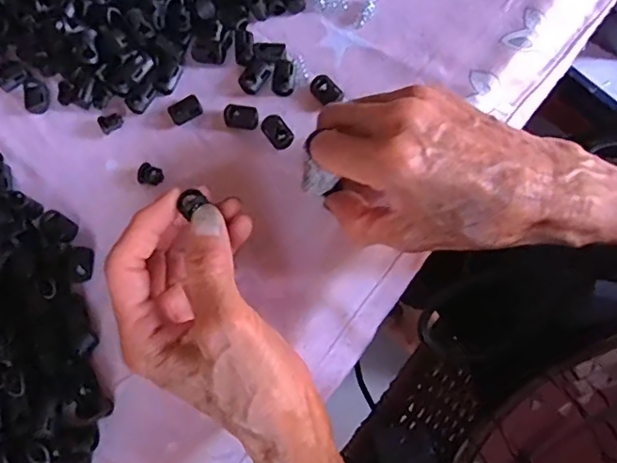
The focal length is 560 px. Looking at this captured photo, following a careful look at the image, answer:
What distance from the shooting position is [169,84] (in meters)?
0.350

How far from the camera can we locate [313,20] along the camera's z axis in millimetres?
362

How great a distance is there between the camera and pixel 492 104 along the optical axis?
346 mm

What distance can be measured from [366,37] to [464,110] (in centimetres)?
11.3

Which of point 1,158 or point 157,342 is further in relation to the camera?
point 1,158

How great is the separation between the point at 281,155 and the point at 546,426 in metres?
0.245

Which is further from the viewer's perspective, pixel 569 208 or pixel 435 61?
pixel 435 61

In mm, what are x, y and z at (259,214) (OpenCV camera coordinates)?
(-29, -10, 331)

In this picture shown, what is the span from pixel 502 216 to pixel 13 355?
0.256 metres

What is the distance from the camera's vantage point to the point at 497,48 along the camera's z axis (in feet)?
1.142

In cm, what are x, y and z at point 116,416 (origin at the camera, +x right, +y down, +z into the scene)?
(-10.6, 10.2, 31.1)

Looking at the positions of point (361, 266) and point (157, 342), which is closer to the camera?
point (157, 342)

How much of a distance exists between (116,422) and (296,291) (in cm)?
12.2

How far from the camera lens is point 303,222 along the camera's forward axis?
327 mm

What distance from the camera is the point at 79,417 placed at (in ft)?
0.982

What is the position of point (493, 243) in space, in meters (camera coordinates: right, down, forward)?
(0.087, 0.006, 0.265)

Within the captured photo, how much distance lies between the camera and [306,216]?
327 millimetres

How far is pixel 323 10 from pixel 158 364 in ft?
0.789

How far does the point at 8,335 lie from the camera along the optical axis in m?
0.298

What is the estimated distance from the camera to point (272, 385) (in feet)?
0.832

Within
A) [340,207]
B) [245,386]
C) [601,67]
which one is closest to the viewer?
[245,386]

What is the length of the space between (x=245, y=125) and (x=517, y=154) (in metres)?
0.160

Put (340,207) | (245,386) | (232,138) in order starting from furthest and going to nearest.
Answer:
(232,138) > (340,207) > (245,386)
